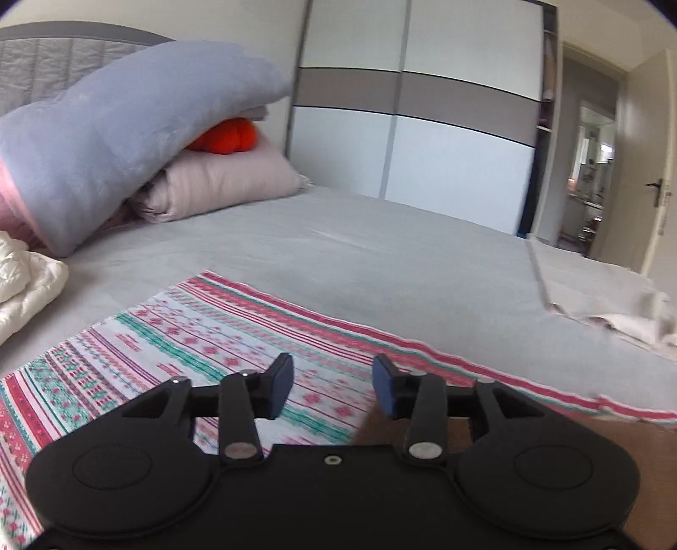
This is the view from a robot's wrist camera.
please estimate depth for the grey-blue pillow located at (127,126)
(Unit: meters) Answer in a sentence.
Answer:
From the lens, the grey-blue pillow located at (127,126) is about 0.459 meters away.
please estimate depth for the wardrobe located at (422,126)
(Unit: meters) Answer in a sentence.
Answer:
From the lens, the wardrobe located at (422,126) is about 1.592 meters away.
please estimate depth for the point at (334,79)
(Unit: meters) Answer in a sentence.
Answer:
From the lens, the point at (334,79) is about 1.685 meters away.
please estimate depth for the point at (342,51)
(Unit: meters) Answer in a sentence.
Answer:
From the lens, the point at (342,51) is about 1.590 meters away.
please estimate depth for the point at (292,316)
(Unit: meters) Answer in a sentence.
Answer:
From the lens, the point at (292,316) is about 0.348 meters away.
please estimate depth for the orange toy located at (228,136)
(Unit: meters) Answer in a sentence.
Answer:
From the lens, the orange toy located at (228,136) is about 0.727 meters away.
